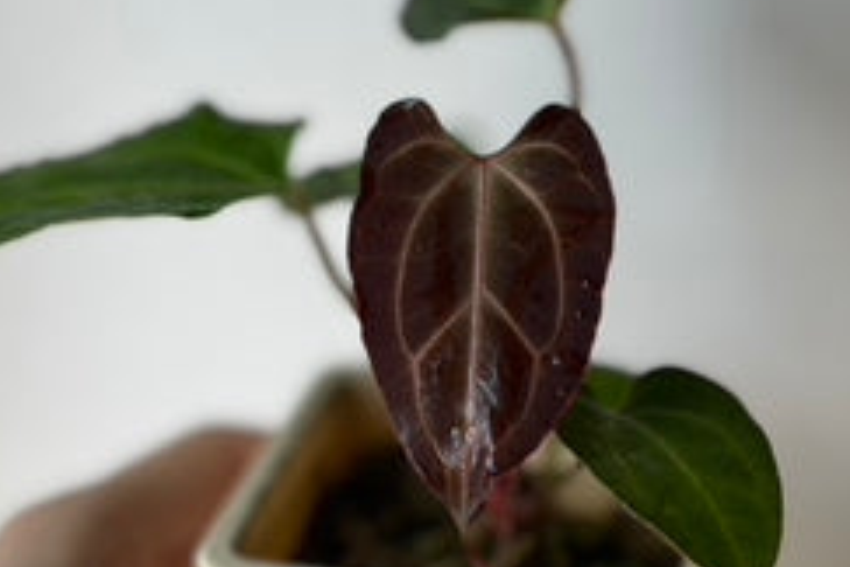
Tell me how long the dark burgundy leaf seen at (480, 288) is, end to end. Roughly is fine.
56 mm

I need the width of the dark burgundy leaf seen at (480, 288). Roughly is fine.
33 mm

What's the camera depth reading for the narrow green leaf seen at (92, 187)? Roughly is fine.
303 mm

